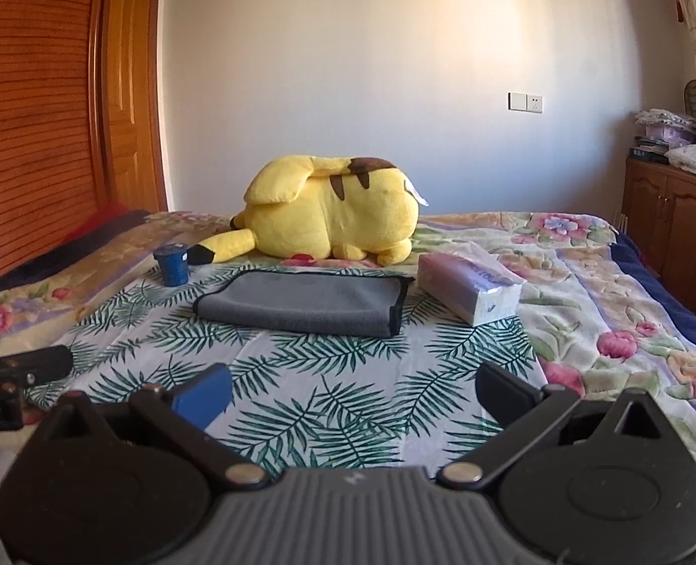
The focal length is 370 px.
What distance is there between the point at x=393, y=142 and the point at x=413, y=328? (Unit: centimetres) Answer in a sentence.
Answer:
The distance from the point at x=393, y=142 to the point at x=413, y=328 is 132.7cm.
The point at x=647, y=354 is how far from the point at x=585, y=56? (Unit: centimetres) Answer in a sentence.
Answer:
Taking depth into account, the point at x=585, y=56 and the point at x=647, y=354 are 156.9cm apart.
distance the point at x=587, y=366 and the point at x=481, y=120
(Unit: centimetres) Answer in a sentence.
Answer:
The direct distance between the point at x=587, y=366 and the point at x=481, y=120 works out to 138.6cm.
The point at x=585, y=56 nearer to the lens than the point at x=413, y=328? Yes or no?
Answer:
No.
